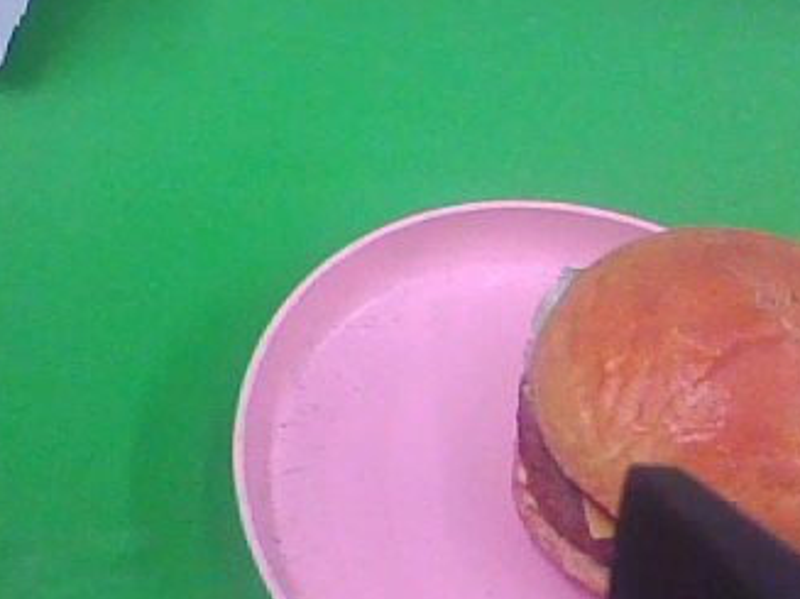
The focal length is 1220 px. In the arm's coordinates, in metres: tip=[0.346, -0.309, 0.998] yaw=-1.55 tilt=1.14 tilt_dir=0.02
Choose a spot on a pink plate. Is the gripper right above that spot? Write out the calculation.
Pink plate: at (390, 490)
Spot straight below the gripper: below the picture
Gap right in the picture ≈ 0.047 m
Gap up in the picture ≈ 0.153 m
Picture right, in the arm's axes = (cos(yaw), sin(yaw)) = (cos(-1.55), sin(-1.55)) = (0.021, -1.000)
Picture up, in the arm's axes = (-sin(yaw), cos(yaw)) = (1.000, 0.021)
Move = gap right · picture right + gap up · picture up = 0.047 · (0.021, -1.000) + 0.153 · (1.000, 0.021) = (0.154, -0.044) m
New position = tip + move = (0.346, -0.309) + (0.154, -0.044) = (0.500, -0.353) m
Length of the move = √(0.154² + (-0.044)²) = 0.160 m
Lined up (within 0.02 m)? 0.160 ≥ 0.02, so no
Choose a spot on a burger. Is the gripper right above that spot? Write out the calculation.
Burger: at (730, 389)
Spot straight below the gripper: below the picture
Gap right in the picture ≈ 0.124 m
Gap up in the picture ≈ 0.126 m
Picture right, in the arm's axes = (cos(yaw), sin(yaw)) = (cos(-1.55), sin(-1.55)) = (0.021, -1.000)
Picture up, in the arm's axes = (-sin(yaw), cos(yaw)) = (1.000, 0.021)
Move = gap right · picture right + gap up · picture up = 0.124 · (0.021, -1.000) + 0.126 · (1.000, 0.021) = (0.129, -0.121) m
New position = tip + move = (0.346, -0.309) + (0.129, -0.121) = (0.475, -0.430) m
Length of the move = √(0.129² + (-0.121)²) = 0.177 m
Lined up (within 0.02 m)? 0.177 ≥ 0.02, so no
